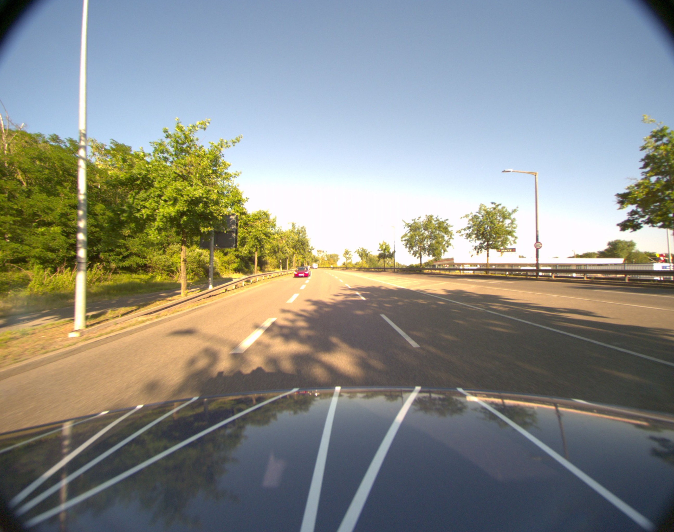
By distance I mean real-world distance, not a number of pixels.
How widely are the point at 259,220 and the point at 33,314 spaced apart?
649 inches

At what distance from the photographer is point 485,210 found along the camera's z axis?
80.2ft

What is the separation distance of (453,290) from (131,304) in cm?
1576

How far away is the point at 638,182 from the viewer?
489 inches

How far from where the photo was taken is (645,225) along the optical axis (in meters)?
12.9

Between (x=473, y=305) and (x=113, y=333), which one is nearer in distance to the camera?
(x=113, y=333)

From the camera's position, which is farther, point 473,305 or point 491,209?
point 491,209

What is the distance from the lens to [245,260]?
34.9 metres

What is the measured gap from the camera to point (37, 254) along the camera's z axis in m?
12.0

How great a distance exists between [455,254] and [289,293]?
37.6 m

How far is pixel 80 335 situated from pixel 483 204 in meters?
30.2

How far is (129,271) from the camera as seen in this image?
1841cm

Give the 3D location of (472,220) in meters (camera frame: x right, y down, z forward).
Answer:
(13.54, -4.84, 23.87)

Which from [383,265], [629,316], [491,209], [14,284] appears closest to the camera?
[629,316]

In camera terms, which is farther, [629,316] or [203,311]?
[203,311]

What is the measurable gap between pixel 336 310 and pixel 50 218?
51.1 ft

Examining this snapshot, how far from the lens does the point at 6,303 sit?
28.6 ft

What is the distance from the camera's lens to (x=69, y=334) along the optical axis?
569 cm

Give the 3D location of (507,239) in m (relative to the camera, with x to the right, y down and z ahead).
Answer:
(15.09, -2.56, 21.12)

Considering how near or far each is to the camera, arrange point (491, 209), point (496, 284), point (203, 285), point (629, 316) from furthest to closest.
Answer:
point (491, 209) > point (203, 285) > point (496, 284) > point (629, 316)

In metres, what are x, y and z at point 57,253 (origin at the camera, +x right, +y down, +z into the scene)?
(-16.02, -0.85, 13.49)

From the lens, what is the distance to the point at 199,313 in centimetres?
892

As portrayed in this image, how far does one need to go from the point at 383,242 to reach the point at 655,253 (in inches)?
1915
